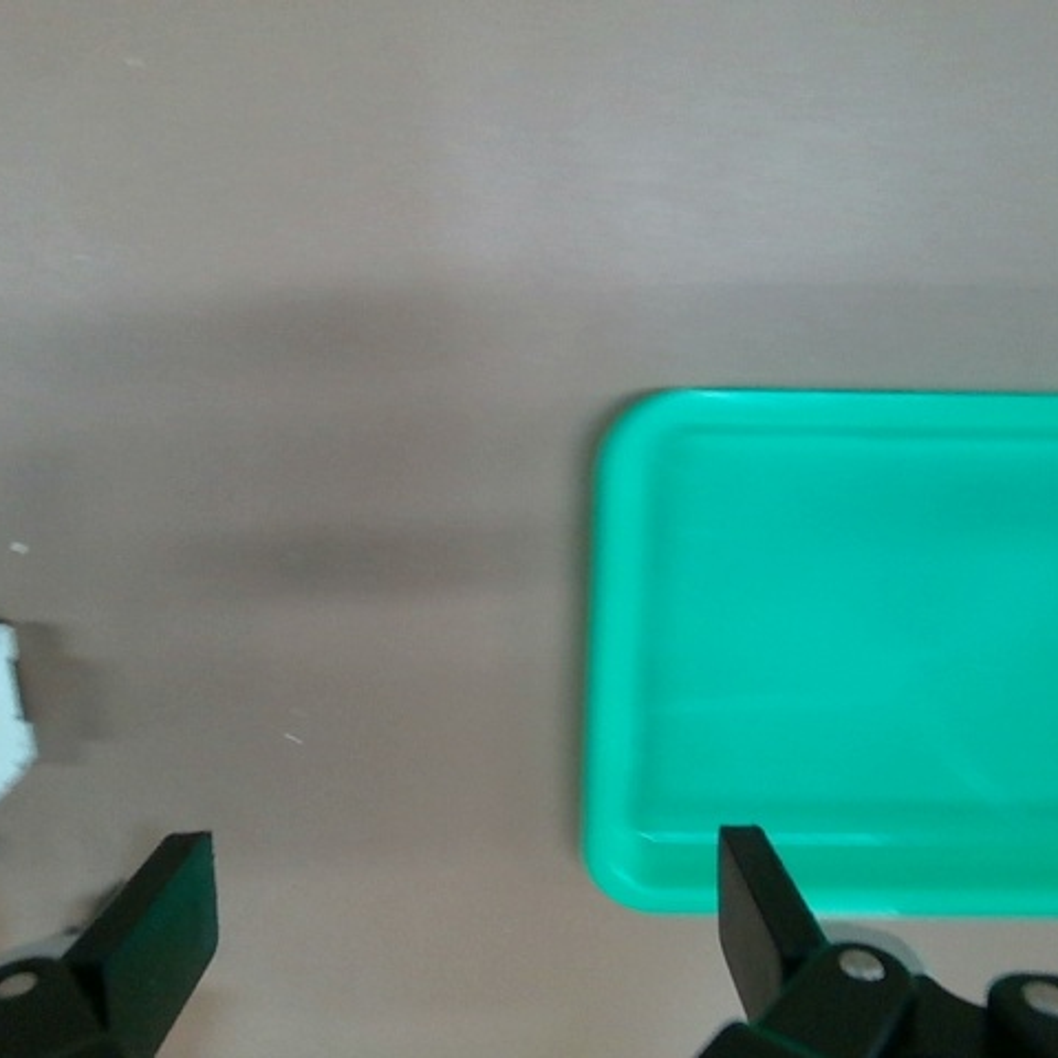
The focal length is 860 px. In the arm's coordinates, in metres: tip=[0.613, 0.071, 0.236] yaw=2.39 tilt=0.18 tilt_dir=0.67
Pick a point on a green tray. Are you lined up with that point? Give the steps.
Green tray: at (915, 640)
Going straight down, the gripper lands at: (508, 510)
Offset right in the picture ≈ 0.197 m
Offset up in the picture ≈ -0.068 m
Picture right, in the arm's axes = (cos(yaw), sin(yaw)) = (cos(2.39), sin(2.39)) = (-0.731, 0.683)
Picture up, in the arm's axes = (-sin(yaw), cos(yaw)) = (-0.683, -0.731)
Move = offset right · picture right + offset up · picture up = 0.197 · (-0.731, 0.683) + (-0.068) · (-0.683, -0.731) = (-0.098, 0.184) m
Goal = tip + move = (0.613, 0.071) + (-0.098, 0.184) = (0.515, 0.255) m
Length of the move = √((-0.098)² + 0.184²) = 0.208 m
Lined up (within 0.02 m)? 0.208 ≥ 0.02, so no
